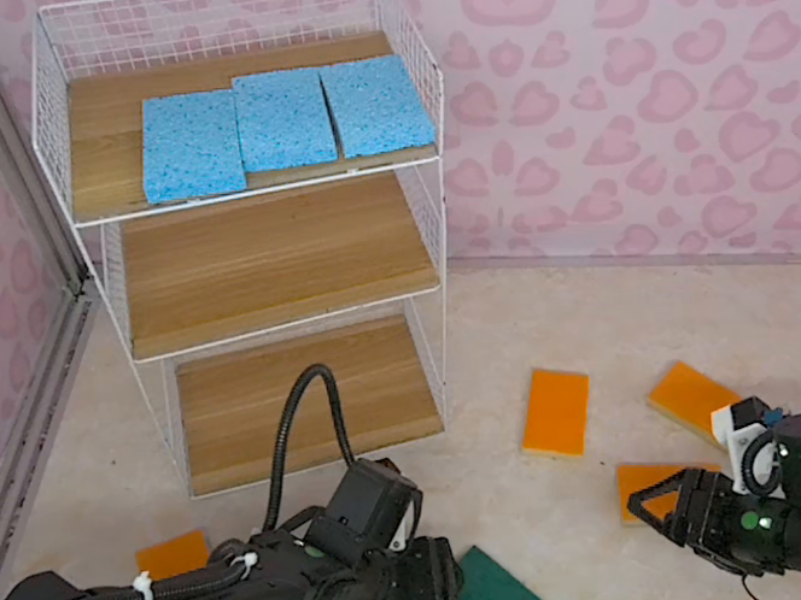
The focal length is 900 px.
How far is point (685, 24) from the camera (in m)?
1.003
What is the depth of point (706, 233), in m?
1.244
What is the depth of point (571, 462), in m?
1.031
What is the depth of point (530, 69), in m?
1.048
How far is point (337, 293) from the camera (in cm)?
85.8
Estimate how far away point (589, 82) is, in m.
1.064
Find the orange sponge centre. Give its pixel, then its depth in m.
(660, 505), 0.815 m
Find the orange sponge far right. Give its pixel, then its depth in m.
(684, 392), 1.086 m
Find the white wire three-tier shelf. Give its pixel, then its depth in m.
(256, 162), 0.718 m
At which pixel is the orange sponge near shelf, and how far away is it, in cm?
(556, 404), 107.3 cm
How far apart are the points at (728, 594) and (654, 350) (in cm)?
32.8
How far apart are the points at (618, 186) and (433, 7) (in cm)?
34.2
